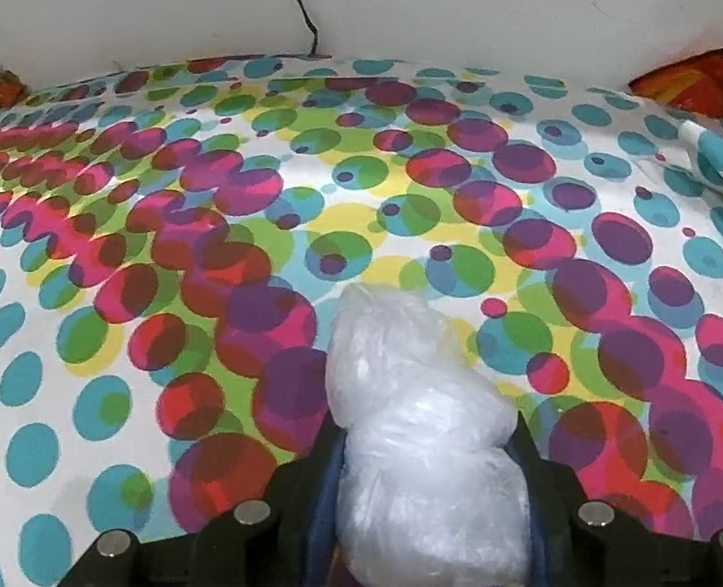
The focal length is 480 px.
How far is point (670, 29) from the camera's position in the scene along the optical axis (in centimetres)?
20.8

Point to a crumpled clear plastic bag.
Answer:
(424, 427)

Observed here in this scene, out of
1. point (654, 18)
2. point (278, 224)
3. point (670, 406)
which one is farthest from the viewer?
point (654, 18)

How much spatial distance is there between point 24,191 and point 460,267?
0.248 meters

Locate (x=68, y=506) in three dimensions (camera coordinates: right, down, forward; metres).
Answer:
(-0.094, 0.065, 0.117)

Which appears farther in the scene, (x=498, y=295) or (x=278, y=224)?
(x=278, y=224)

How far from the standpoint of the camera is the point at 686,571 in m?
0.057

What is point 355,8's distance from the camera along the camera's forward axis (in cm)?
25.0

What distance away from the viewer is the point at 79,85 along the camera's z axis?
0.995ft

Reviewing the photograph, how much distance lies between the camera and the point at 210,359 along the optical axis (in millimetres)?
148

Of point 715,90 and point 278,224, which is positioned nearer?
point 278,224

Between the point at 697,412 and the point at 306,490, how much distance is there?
12.3 centimetres

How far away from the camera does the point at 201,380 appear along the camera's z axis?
0.471 feet

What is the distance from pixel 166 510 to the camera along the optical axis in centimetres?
11.7

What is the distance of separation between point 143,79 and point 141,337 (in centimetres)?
22.3

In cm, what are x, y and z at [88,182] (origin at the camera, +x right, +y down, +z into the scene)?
(-14.6, -5.7, 21.6)

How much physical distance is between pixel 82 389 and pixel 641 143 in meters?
0.278

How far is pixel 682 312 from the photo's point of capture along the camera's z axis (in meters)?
0.145
